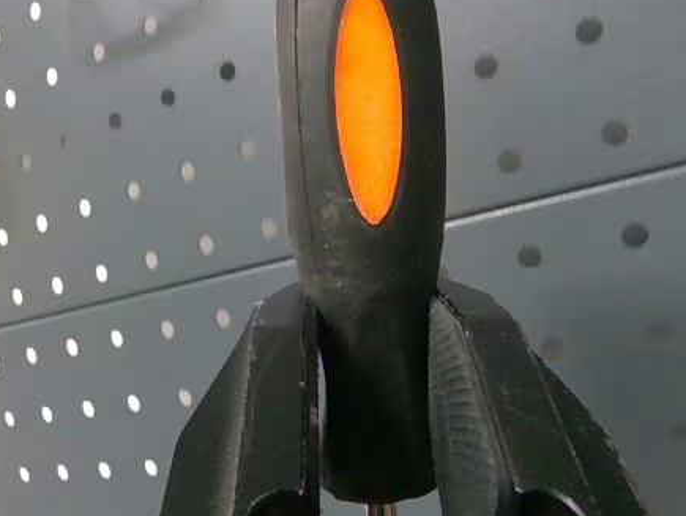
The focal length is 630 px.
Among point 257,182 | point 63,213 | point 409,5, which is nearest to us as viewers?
point 409,5

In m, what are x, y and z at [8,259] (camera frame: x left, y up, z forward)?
(0.146, -0.001, 0.262)

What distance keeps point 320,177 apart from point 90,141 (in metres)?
0.178

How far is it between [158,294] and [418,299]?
0.164 meters

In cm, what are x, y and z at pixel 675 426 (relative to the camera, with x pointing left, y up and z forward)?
(-8.6, -4.4, 16.6)

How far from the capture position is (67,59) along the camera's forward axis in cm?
22.8

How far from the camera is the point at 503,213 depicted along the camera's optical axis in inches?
6.89

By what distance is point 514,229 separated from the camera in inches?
6.87

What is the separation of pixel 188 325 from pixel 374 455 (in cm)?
15.0

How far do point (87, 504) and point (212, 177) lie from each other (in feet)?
0.514

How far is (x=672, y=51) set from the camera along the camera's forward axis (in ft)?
0.502

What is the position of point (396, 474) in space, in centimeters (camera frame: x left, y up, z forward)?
(-0.8, -3.1, 9.1)

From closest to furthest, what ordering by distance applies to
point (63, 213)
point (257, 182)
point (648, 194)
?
point (648, 194) → point (257, 182) → point (63, 213)

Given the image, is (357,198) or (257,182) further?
(257,182)

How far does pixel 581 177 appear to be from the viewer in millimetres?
166

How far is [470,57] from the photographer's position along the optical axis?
17.2 cm

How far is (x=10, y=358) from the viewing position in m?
0.272

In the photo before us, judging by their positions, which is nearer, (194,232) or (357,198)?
(357,198)

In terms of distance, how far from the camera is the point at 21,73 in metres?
0.237

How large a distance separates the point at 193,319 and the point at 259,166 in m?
0.063

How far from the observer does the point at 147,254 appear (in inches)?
9.05

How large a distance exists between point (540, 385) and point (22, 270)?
0.248 metres
